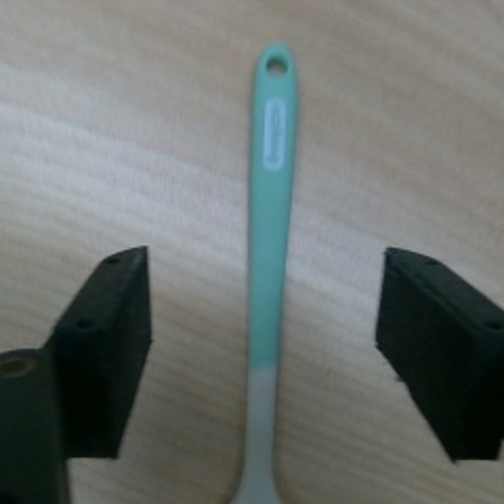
1. Judging by the image, how wide do you think the mint-green handle located at [274, 108] is? Answer in mm.
13 millimetres
2. From the image, estimate how long the mint-green handle located at [274, 108] really is. Answer in mm.
109 millimetres
